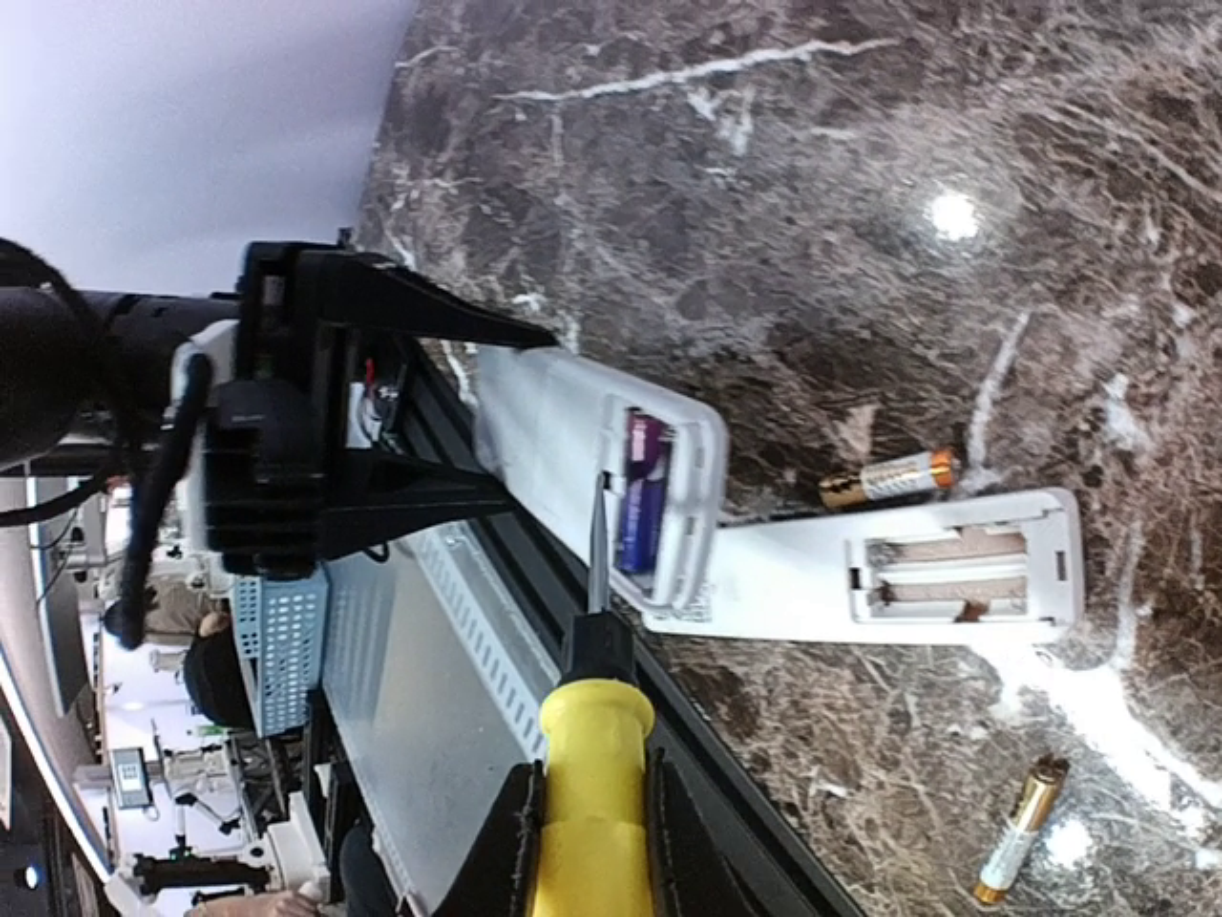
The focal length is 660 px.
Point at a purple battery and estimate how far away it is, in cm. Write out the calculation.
Location: (642, 511)
Edge pixels: (637, 574), (651, 416)
Apparent span = √((651 - 637)² + (574 - 416)²) = 159 px
Physical span ≈ 4.2 cm
Depth = focal length · physical span / apparent span = 660 · 4.2 / 159 = 17.4 cm
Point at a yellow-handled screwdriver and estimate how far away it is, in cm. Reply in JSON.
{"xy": [596, 717], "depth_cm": 9.5}
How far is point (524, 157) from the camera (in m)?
0.339
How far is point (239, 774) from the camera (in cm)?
264.7
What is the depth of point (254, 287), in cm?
17.5
